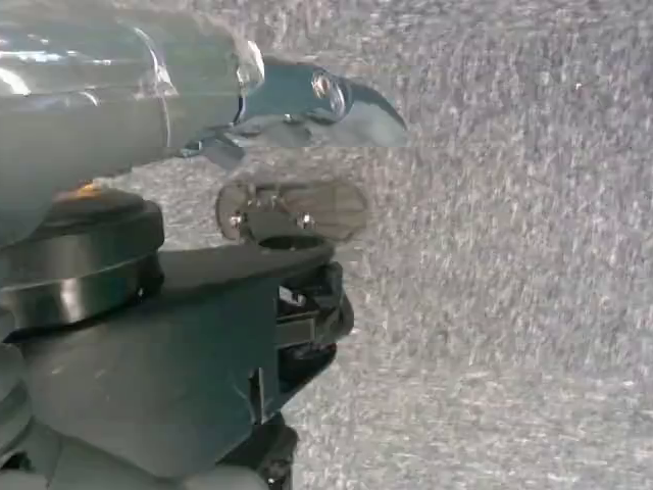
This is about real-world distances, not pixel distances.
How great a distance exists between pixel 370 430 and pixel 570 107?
58.0 centimetres

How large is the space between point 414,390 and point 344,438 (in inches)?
5.92

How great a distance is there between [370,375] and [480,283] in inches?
8.98

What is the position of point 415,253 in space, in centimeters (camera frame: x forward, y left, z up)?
(66.7, -13.4, -1.3)

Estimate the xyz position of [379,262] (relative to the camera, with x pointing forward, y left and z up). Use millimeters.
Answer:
(674, -80, -27)

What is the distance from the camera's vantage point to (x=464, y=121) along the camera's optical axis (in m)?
0.618

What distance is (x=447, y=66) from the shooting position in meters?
0.603

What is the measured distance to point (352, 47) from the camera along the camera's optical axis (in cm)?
60.7

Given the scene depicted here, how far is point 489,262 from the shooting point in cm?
66.1

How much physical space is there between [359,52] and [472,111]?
0.178m

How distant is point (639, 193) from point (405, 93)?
1.168ft

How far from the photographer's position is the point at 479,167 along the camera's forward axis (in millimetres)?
631

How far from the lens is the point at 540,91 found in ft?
1.971

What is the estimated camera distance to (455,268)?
667mm

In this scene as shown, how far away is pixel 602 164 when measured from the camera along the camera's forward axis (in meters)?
0.616

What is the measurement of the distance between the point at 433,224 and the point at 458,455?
400 millimetres

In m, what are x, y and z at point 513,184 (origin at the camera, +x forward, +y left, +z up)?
(0.632, -0.267, 0.087)

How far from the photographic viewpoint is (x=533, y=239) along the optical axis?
2.127ft
